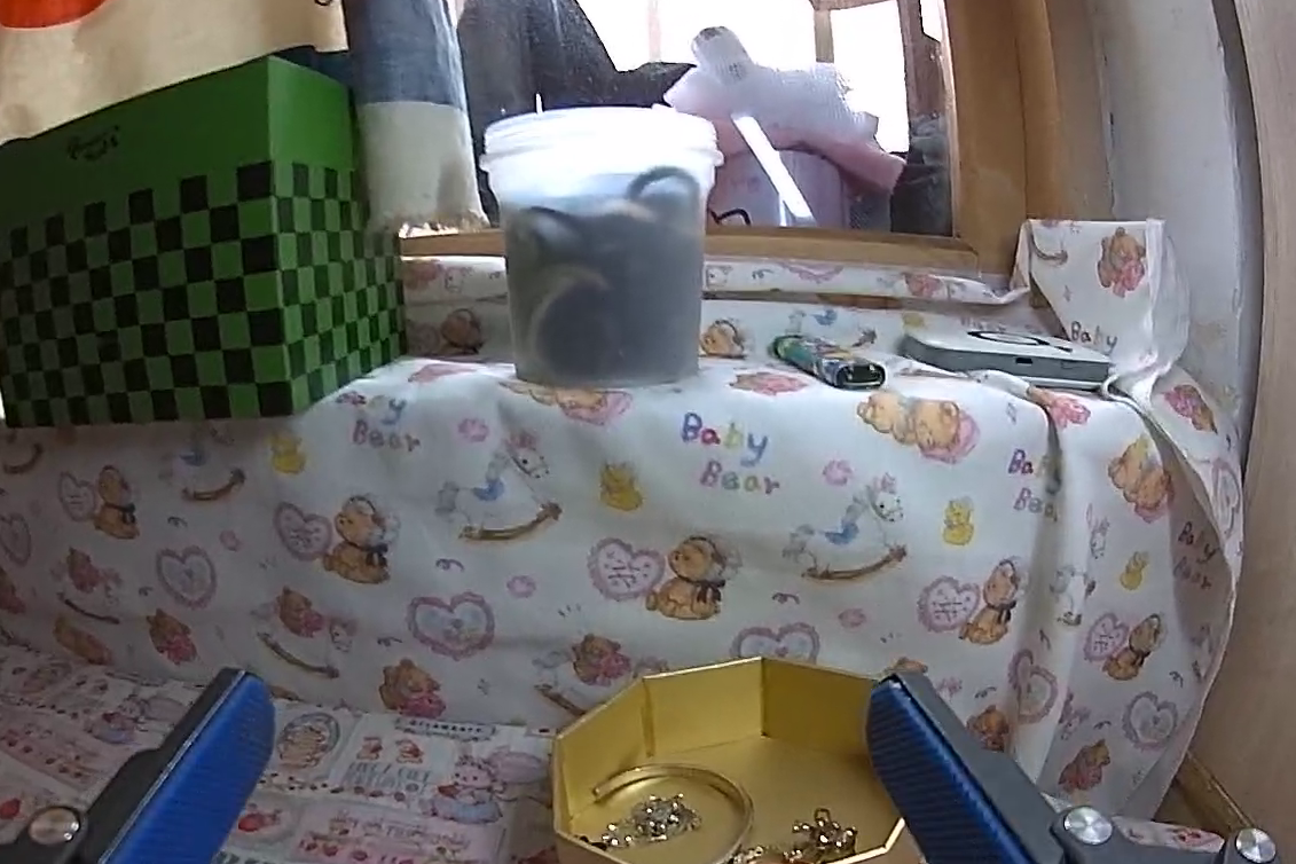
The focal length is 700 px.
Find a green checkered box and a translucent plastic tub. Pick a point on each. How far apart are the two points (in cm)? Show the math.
Green checkered box: at (179, 249), depth ≈ 22.0 cm
Translucent plastic tub: at (599, 193), depth ≈ 23.8 cm
Gap across the image ≈ 15.5 cm
Depth gap = 23.8 - 22.0 = 1.8 cm
Straight-line distance = sqrt(gap across the image^2 + depth gap^2) = sqrt(15.5^2 + 1.8^2) = 15.6 cm
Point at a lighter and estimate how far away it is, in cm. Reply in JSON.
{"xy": [841, 368], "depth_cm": 25.0}
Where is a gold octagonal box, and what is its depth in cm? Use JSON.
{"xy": [759, 746], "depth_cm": 25.9}
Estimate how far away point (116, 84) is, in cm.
30.4
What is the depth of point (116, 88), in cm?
30.5
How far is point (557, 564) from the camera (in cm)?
26.7
